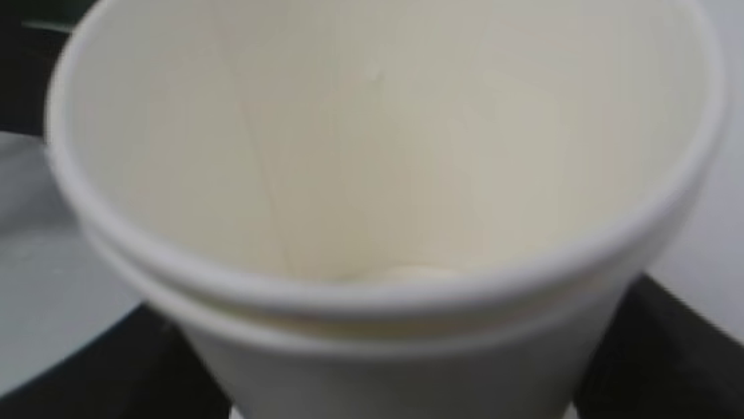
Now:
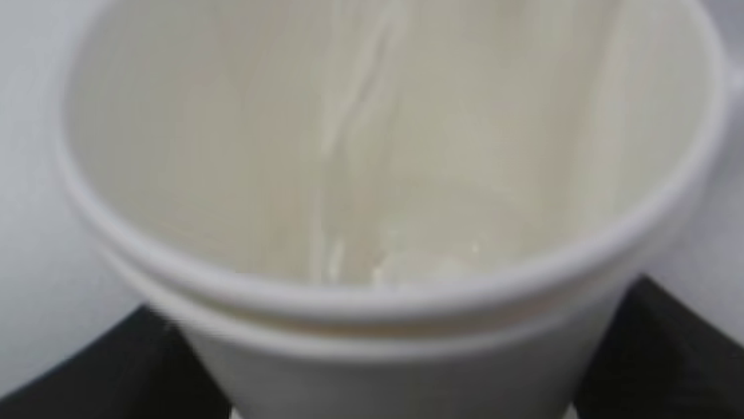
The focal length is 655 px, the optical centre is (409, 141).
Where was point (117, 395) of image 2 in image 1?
on the gripper
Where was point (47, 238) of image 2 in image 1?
out of view
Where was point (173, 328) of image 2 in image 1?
on the gripper
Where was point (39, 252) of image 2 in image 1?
out of view
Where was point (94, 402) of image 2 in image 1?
on the gripper
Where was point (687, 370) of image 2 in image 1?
on the gripper
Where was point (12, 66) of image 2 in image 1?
out of view
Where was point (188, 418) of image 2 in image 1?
on the gripper
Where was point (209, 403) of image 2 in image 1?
on the gripper
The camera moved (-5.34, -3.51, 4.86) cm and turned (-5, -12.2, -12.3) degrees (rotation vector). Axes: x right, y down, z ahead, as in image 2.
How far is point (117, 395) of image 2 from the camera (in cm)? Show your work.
Same point in image 1: it moves with the camera, so can't triangulate
Estimated depth ≈ 7.2 cm
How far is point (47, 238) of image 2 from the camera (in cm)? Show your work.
Same point in image 1: out of view, so can't triangulate
Estimated depth ≈ 17.4 cm
